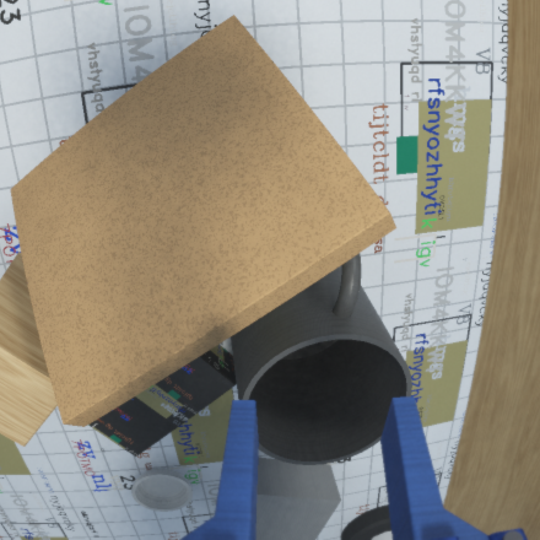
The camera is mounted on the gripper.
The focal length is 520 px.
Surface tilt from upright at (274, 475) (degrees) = 0 degrees
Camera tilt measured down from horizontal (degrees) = 62 degrees
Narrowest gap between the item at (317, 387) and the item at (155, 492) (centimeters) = 13.2 cm
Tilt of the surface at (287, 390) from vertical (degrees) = 0 degrees
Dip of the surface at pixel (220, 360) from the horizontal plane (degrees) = 90 degrees
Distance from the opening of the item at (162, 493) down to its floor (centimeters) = 1.2 cm
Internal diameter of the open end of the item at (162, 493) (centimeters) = 4.6 cm
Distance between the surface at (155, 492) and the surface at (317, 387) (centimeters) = 19.5 cm
